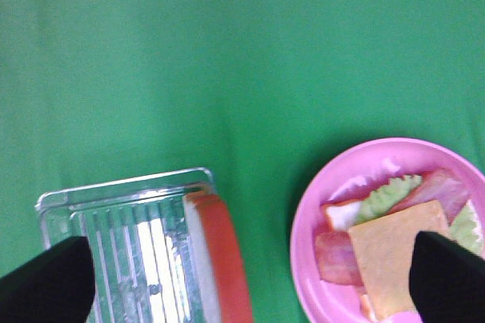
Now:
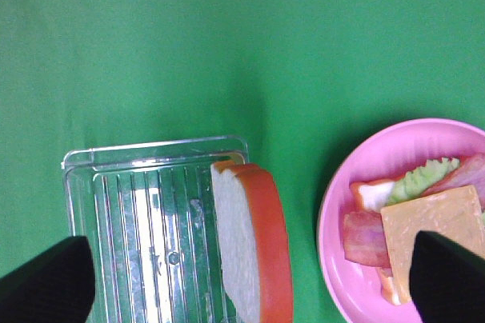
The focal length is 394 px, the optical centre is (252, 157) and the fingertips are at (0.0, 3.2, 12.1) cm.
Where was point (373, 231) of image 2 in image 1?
[344, 251]
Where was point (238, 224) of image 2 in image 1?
[201, 254]
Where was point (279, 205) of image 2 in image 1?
[233, 234]
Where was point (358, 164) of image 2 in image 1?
[325, 185]
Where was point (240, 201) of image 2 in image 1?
[199, 231]
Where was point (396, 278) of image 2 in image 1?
[370, 295]
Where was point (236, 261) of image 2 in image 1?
[204, 288]
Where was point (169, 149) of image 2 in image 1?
[142, 184]
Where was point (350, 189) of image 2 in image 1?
[321, 210]
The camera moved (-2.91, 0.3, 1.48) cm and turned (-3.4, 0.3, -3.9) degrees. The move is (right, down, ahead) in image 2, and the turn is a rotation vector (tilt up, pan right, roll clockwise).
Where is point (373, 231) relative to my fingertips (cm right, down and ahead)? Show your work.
In image 1: (344, 251)
Lens distortion: small
With the camera's turn undone = (344, 251) rotated by (3.4, -0.3, 3.9) degrees = (335, 232)
Parallax in x = 335 - 373 = -38 px
Pixels from centre = 335 - 252 = 83 px
Depth = (focal length × move right - pixels from centre × move ahead) / parallax = (394 × (-2.91) - 83 × 1.48) / (-38) = (-1146.54 - 122.84) / (-38) = -1269.38 / (-38) = 33.4 cm
Right of the camera = (x - centre x) × depth / focal length = (373 - 252) × 33.4 / 394 = 10.3 cm
Down from the camera = (y - centre y) × depth / focal length = (231 - 157) × 33.4 / 394 = 6.3 cm
From the fingertips = (right, down, depth) - fingertips = (10.3, 6.3, 33.4) - (0.0, 3.2, 12.1) = (10.3, 3.1, 21.3) cm
Is that point where the fingertips would close? no
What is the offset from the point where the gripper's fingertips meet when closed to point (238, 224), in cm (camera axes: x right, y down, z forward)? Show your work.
In image 1: (201, 254)
Lens distortion: small
With the camera's turn undone = (201, 254) rotated by (3.4, -0.3, 3.9) degrees = (194, 226)
Parallax in x = 194 - 238 = -44 px
Pixels from centre = 194 - 252 = -58 px
Depth = (focal length × move right - pixels from centre × move ahead) / parallax = (394 × (-2.91) - (-58) × 1.48) / (-44) = (-1146.54 - (-85.84)) / (-44) = -1060.7 / (-44) = 24.1 cm
Right of the camera = (x - centre x) × depth / focal length = (238 - 252) × 24.1 / 394 = -0.9 cm
Down from the camera = (y - centre y) × depth / focal length = (224 - 157) × 24.1 / 394 = 4.1 cm
From the fingertips = (right, down, depth) - fingertips = (-0.9, 4.1, 24.1) - (0.0, 3.2, 12.1) = (-0.9, 0.9, 12.0) cm
Is that point where the fingertips would close? no
